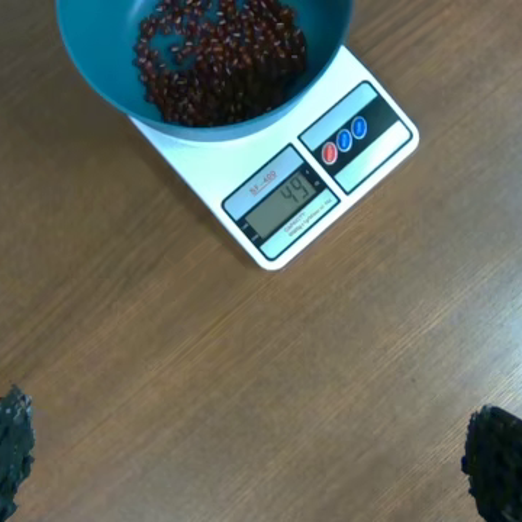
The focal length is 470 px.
Which way is the scale at (280, 180), left or right of the gripper jaws?
Answer:
Right, judging by the image.
Along the approach direction, how far must the gripper still advance to reach the scale at (280, 180)?
Answer:
Approximately 25.6 cm.
